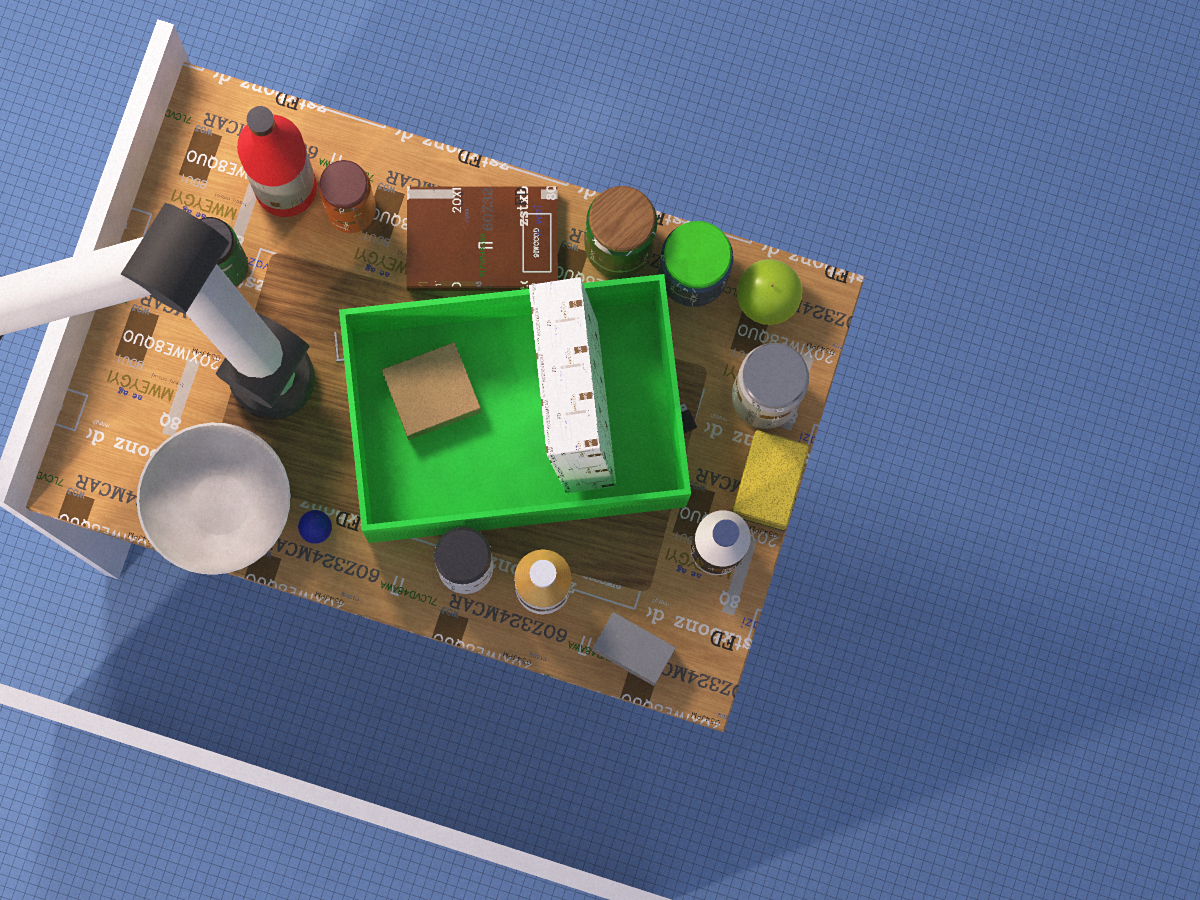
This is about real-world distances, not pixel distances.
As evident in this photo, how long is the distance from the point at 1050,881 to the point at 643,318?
3.854 feet

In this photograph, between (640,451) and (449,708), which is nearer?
(640,451)

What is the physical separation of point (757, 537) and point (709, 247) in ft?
1.154

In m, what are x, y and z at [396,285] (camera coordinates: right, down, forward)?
(-0.246, -0.199, 3.249)

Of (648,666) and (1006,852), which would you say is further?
(1006,852)

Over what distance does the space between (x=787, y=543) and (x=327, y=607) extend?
0.680m

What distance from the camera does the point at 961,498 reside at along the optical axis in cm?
396.9

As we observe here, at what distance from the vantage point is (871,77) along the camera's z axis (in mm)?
4063

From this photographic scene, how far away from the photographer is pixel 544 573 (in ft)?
9.939

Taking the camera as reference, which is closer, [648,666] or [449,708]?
[648,666]

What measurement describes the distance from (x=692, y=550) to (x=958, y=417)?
93.0 cm

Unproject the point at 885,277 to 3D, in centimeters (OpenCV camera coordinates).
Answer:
(42.6, -25.7, 401.7)

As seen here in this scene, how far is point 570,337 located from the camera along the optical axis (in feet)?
10.099

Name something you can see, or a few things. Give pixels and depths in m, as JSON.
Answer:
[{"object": "jar", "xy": [347, 196], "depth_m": 3.131}, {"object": "bottle", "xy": [720, 542], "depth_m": 3.047}]

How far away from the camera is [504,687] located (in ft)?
12.838

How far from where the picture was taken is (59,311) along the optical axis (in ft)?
9.029

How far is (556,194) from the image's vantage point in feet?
10.658

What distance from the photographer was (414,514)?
320.5cm
